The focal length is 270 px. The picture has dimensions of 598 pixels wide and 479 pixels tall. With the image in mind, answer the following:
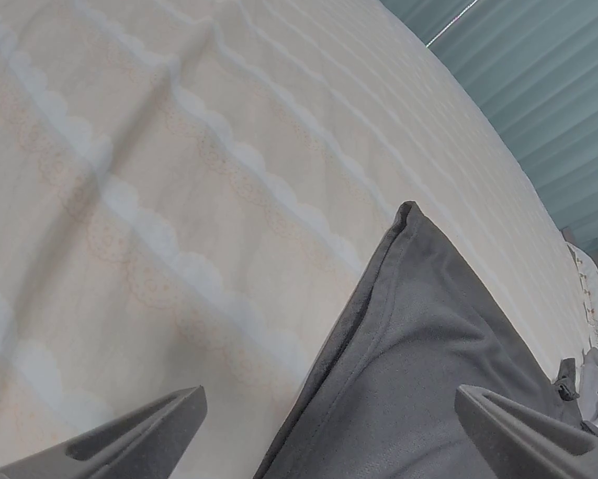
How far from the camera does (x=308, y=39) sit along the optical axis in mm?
312

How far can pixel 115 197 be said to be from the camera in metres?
0.12

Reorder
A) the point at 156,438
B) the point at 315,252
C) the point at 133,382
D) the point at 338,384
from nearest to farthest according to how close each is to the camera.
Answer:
the point at 156,438
the point at 133,382
the point at 338,384
the point at 315,252

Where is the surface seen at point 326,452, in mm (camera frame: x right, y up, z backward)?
(11, -105, -112)

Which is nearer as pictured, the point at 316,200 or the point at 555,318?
the point at 316,200

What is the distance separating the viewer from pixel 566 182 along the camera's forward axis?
1082 millimetres

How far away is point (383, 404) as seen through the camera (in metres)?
0.14

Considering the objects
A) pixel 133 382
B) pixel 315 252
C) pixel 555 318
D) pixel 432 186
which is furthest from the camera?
pixel 555 318

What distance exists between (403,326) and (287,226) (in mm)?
100

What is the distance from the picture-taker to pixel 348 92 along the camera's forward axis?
292 mm

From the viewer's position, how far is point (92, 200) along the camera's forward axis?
0.368 feet

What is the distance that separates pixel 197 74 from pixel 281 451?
23.9 cm

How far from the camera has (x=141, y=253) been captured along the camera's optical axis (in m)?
0.12

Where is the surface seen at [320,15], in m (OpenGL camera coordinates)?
(0.028, 0.380, -0.389)

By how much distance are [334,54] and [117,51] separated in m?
0.27

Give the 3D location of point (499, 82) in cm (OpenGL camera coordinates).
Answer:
(96.8, 80.8, -103.4)

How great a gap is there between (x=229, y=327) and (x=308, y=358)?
4.5cm

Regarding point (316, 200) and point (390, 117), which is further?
point (390, 117)

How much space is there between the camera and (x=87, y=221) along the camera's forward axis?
108 mm

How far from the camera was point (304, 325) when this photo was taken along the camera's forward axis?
14.3 cm

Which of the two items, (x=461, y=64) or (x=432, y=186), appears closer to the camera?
(x=432, y=186)

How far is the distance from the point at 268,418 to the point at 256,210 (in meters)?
0.11

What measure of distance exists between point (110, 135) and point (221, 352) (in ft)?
0.41
